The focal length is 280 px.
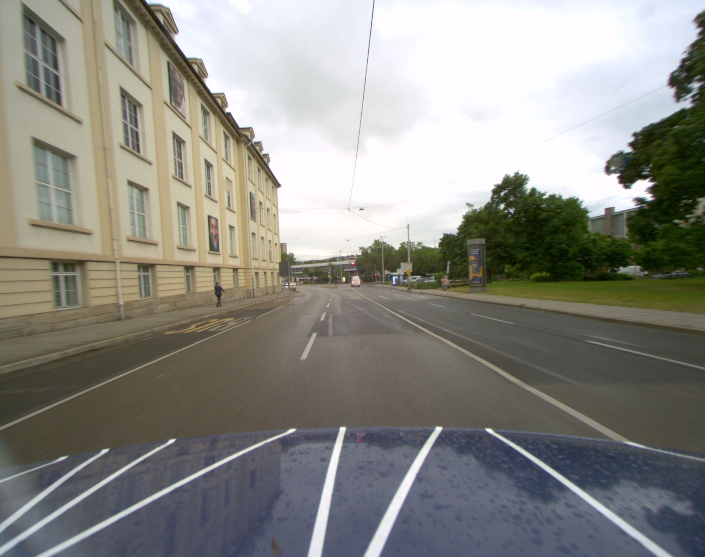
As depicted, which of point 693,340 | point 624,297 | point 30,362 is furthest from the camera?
point 624,297

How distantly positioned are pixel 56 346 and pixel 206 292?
1450 centimetres

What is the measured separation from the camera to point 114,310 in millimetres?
12840

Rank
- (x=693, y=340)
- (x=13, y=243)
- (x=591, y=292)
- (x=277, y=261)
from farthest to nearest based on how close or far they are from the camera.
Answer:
(x=277, y=261), (x=591, y=292), (x=13, y=243), (x=693, y=340)

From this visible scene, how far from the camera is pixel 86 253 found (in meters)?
11.8

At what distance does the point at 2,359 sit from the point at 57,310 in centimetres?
506

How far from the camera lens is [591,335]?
7.84 meters

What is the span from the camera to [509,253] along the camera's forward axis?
34.7 metres

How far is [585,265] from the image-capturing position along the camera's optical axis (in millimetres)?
38083

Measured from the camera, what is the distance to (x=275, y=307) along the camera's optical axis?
19.8 metres

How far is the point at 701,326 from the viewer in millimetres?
8097

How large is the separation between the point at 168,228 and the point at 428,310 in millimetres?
16506

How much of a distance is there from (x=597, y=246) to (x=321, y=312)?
38894mm

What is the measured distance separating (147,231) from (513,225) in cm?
3711

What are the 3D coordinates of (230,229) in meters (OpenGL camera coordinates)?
(-12.73, 5.03, -29.13)

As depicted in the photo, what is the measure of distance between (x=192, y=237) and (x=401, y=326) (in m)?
18.0

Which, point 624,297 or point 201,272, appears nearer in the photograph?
point 624,297

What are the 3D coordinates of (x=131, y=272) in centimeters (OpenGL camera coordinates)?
(-1139, 27, -1417)

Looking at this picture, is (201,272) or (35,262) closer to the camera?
(35,262)

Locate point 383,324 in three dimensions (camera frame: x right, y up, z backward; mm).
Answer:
(1071, -1685, -10366)

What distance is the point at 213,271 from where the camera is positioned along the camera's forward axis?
77.6 feet

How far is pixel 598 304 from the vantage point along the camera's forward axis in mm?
13081

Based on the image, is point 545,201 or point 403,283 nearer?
point 545,201
